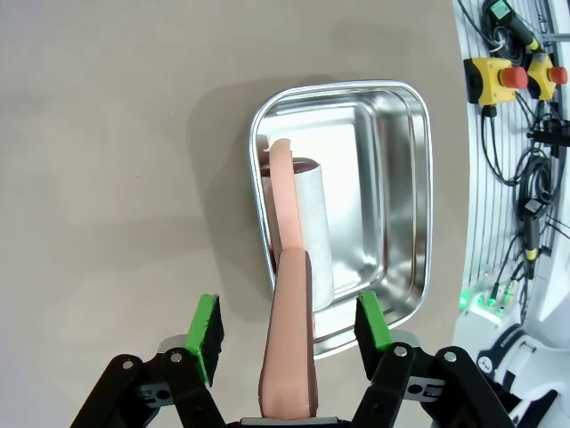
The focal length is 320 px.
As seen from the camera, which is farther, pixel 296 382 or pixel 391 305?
pixel 391 305

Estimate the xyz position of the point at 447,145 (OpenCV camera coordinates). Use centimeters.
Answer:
(16.1, -7.2, 28.7)

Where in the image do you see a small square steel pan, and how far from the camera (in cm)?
[418,178], 22.3 cm

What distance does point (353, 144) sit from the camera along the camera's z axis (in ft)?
0.816

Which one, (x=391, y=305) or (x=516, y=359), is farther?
(x=516, y=359)

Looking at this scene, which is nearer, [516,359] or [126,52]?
[126,52]

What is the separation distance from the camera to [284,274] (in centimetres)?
15.4

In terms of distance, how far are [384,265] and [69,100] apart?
285 mm

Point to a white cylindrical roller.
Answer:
(306,232)

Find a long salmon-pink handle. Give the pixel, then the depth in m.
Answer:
(290, 356), 0.105 m

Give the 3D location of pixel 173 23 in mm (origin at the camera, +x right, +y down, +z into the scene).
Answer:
(-75, -131, 181)

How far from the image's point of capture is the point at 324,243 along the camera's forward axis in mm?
211

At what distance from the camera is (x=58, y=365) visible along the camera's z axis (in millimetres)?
210

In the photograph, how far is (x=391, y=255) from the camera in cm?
27.6

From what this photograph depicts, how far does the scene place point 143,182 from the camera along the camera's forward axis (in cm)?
20.4

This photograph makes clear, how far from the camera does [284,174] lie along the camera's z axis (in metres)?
0.167

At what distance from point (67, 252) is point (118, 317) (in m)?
0.064

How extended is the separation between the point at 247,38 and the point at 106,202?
0.149 m

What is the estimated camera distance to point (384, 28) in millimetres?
232

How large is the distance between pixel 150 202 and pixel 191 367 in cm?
14.7
